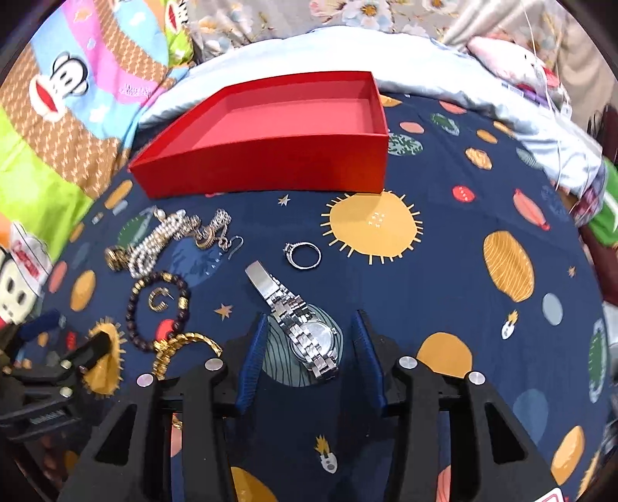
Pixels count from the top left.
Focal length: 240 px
depth to the spot at pixel (191,264) (m) ... 0.162
lens-to-spot at pixel (345,265) distance (m) ... 0.146
farther object (the spot at pixel (346,335) | the spot at pixel (264,133)) ... spot at pixel (264,133)
depth to the spot at pixel (305,156) (m) ... 0.158
the spot at pixel (409,120) camera depth (m) ... 0.249
